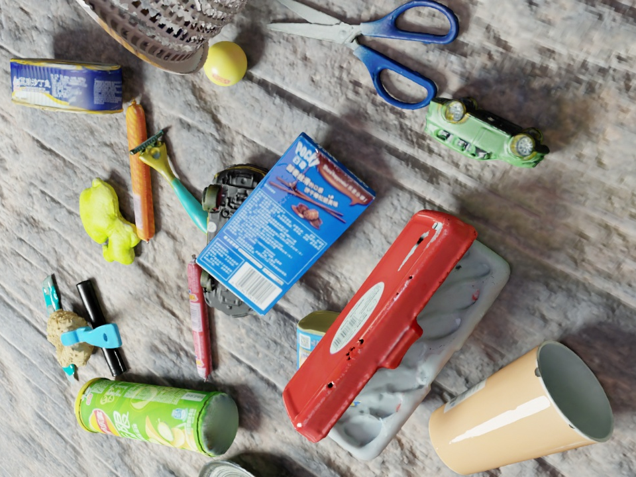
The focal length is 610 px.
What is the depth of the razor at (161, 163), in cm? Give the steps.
Edges: (131, 149), (207, 232)
Physical size across the line of sight ≈ 11.8 cm
Size in the image = √((207 - 131)² + (232 - 149)²) = 113 px
Distance from the camera = focal length × physical size / size in the image = 610 × 11.8 / 113 = 63.7 cm
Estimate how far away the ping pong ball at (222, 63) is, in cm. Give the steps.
Edges: (225, 41), (225, 86)
Physical size across the line of sight ≈ 4.2 cm
Size in the image = 86 - 41 = 45 px
Distance from the camera = focal length × physical size / size in the image = 610 × 4.2 / 45 = 56.9 cm
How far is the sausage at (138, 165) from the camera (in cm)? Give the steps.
Edges: (134, 100), (146, 241)
Physical size across the line of sight ≈ 15.7 cm
Size in the image = √((146 - 134)² + (241 - 100)²) = 142 px
Distance from the camera = focal length × physical size / size in the image = 610 × 15.7 / 142 = 67.4 cm
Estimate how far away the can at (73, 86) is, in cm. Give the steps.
Edges: (10, 81), (122, 91)
Physical size across the line of sight ≈ 12.2 cm
Size in the image = √((122 - 10)² + (91 - 81)²) = 112 px
Distance from the camera = focal length × physical size / size in the image = 610 × 12.2 / 112 = 66.4 cm
